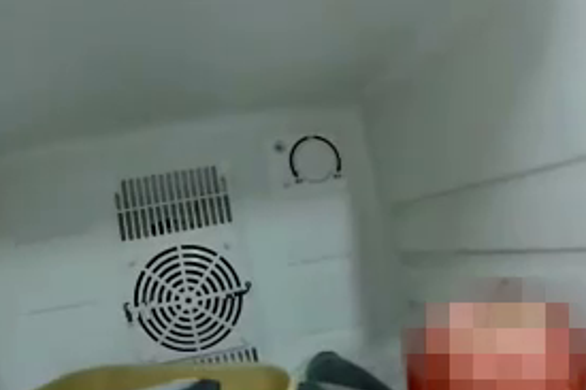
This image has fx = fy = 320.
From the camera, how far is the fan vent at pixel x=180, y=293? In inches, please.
About 9.4 in

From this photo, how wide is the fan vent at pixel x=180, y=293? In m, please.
About 0.084 m

